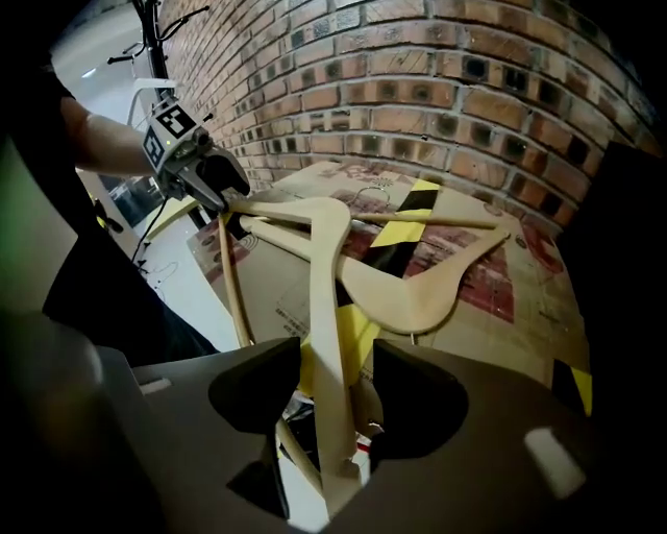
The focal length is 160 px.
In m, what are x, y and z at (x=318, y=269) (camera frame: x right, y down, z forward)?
(-0.017, 0.005, 0.139)

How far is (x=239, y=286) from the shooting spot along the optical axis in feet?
0.495

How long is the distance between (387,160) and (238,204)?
32.6 centimetres

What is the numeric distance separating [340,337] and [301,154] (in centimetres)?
53.5

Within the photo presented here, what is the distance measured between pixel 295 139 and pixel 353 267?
492 mm

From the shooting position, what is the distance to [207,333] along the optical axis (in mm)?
976

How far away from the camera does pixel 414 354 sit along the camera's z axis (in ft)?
0.209

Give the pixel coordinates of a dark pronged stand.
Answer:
(145,25)

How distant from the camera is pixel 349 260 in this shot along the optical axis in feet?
0.498

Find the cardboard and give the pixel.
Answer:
(521, 281)

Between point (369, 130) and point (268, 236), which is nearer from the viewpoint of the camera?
point (268, 236)

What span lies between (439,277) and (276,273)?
161 mm

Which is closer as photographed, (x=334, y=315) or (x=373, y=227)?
(x=334, y=315)

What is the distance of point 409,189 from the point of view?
26.8 centimetres

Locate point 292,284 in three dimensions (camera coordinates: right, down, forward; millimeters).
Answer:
(-44, 20, 147)

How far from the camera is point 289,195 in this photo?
0.278 metres

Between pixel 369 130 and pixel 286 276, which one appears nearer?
pixel 286 276

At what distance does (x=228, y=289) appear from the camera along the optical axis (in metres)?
0.143

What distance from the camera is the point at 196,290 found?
1210 millimetres
